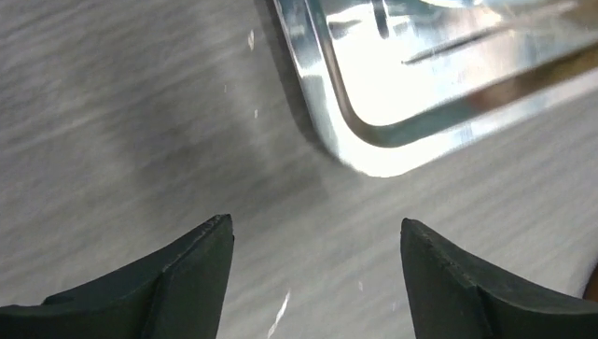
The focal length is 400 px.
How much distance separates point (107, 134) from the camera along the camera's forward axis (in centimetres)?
15.2

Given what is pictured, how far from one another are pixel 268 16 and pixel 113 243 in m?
0.107

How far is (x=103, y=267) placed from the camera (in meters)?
0.163

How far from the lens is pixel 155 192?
0.162 meters

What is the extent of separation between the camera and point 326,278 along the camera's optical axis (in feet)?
0.629

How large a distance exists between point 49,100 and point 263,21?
0.265 feet

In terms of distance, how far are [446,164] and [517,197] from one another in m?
0.052

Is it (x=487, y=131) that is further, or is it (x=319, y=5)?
(x=487, y=131)

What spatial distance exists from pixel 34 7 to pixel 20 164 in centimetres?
5.4

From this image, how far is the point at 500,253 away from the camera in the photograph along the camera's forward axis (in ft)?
0.713

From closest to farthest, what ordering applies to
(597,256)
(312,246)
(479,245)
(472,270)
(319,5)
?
1. (472,270)
2. (319,5)
3. (312,246)
4. (479,245)
5. (597,256)

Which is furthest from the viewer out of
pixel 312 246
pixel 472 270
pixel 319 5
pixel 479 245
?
pixel 479 245

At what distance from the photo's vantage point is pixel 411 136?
18.3 cm

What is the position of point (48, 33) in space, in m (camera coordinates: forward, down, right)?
(0.140, -0.046, -0.084)

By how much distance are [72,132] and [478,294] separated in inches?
5.60

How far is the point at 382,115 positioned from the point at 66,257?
0.141 metres

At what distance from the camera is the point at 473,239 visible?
21.0 cm

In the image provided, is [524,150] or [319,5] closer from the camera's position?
[319,5]

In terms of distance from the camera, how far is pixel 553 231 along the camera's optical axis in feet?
0.734

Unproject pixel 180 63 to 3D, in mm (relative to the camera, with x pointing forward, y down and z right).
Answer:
(152, -39, -44)

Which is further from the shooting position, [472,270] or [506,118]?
[506,118]

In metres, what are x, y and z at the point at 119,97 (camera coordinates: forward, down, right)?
(0.150, -0.026, -0.065)

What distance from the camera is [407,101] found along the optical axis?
17.9 cm
